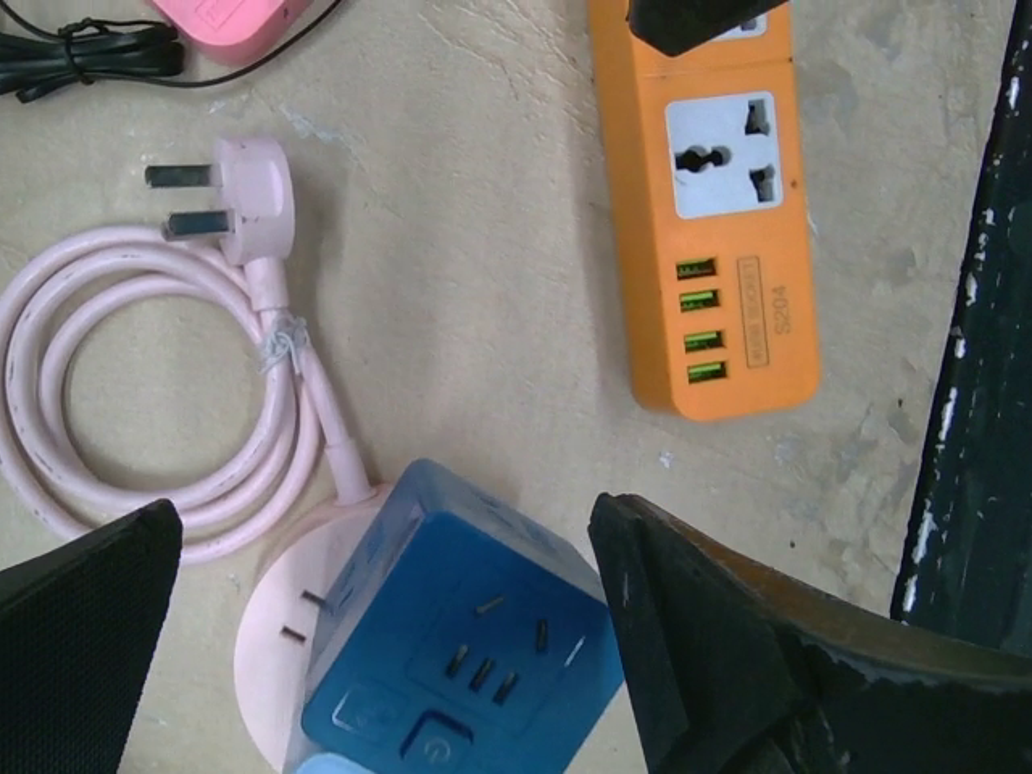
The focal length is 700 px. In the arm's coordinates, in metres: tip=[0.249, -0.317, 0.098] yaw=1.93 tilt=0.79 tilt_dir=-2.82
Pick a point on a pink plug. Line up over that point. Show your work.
Pink plug: pixel (223, 39)
Spot straight below the gripper: (399, 483)
Offset right in the image: about -0.053 m
Offset up in the image: about 0.124 m
Image right, in the arm's axes = (cos(yaw), sin(yaw)) = (cos(1.93), sin(1.93)) = (-0.352, 0.936)
Image up, in the arm's axes = (-sin(yaw), cos(yaw)) = (-0.936, -0.352)
Move = offset right * image right + offset up * image up = -0.053 * (-0.352, 0.936) + 0.124 * (-0.936, -0.352) = (-0.097, -0.093) m
Target = tip + move = (0.249, -0.317) + (-0.097, -0.093) = (0.152, -0.410) m
Distance to move = sqrt((-0.097)^2 + (-0.093)^2) = 0.134 m
Already lined up (within 0.02 m)? 0.134 >= 0.02, so no
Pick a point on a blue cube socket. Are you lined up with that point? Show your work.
Blue cube socket: pixel (466, 676)
Spot straight below the gripper: (399, 483)
Offset right in the image: about 0.015 m
Offset up in the image: about -0.038 m
Image right, in the arm's axes = (cos(yaw), sin(yaw)) = (cos(1.93), sin(1.93)) = (-0.352, 0.936)
Image up, in the arm's axes = (-sin(yaw), cos(yaw)) = (-0.936, -0.352)
Move = offset right * image right + offset up * image up = 0.015 * (-0.352, 0.936) + (-0.038) * (-0.936, -0.352) = (0.030, 0.027) m
Target = tip + move = (0.249, -0.317) + (0.030, 0.027) = (0.279, -0.290) m
Distance to move = sqrt(0.030^2 + 0.027^2) = 0.040 m
Lined up (within 0.02 m)? 0.040 >= 0.02, so no
